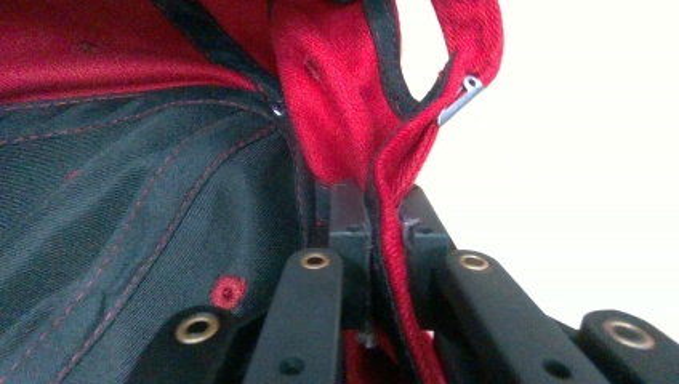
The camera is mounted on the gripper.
> Going by depth from the camera, is pixel (207, 101) the nearer one relative to pixel (72, 188)?
No.
> What distance is pixel (92, 24) from the camera at (inches)? Tell me briefly.
Along the camera's viewing axis, pixel (92, 24) is 4.5 in out.
> How far away does pixel (200, 146) sit from the point where this was shot (inches)? Tell me briefly.
The distance between the lens and pixel (200, 146) is 5.0 in.
> Distance of pixel (55, 87) from the lens (inches)? Tell me briefly.
Along the camera's viewing axis, pixel (55, 87) is 4.5 in out.
